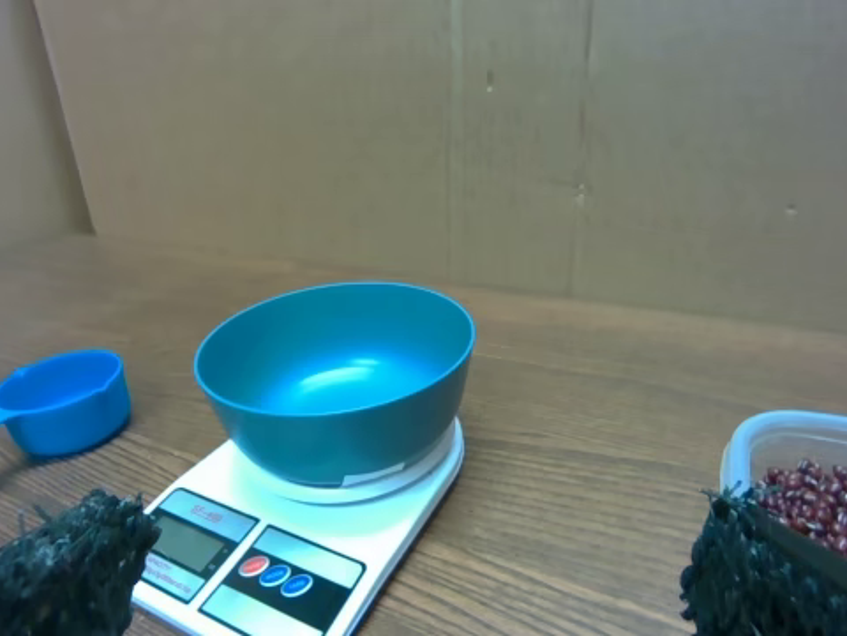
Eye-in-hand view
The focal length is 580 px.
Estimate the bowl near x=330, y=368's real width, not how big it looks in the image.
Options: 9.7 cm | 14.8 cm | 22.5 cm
14.8 cm
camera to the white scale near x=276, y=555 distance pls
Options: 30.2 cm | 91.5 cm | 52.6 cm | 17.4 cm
30.2 cm
